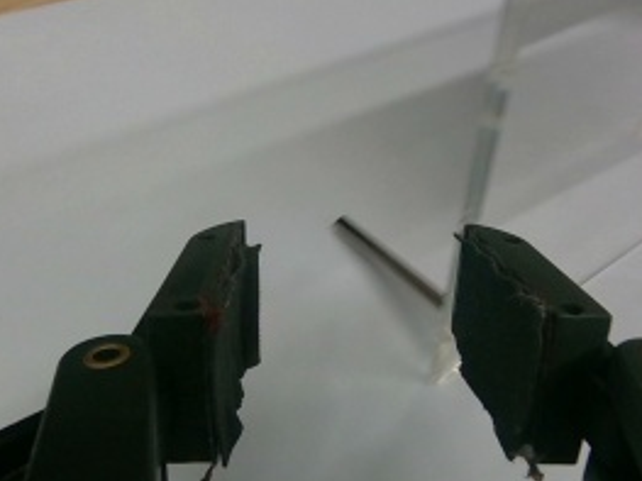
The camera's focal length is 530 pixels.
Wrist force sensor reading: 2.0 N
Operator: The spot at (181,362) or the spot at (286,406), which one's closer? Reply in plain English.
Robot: In the depth comparison of the spot at (286,406) and the spot at (181,362), the closer one is the spot at (181,362).
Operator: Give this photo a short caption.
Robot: Gripper above a thin metal rod beside a clear panel
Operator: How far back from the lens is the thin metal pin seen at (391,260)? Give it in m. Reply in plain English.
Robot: Looking through the camera, the thin metal pin seen at (391,260) is about 0.197 meters away.
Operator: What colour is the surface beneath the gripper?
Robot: White or pale grey
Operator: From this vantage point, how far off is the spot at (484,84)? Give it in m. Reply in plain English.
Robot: The range from the camera to the spot at (484,84) is 0.272 meters.
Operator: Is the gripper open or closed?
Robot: Open
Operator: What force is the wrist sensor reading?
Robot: The wrist force sensor reads 2.0 N.
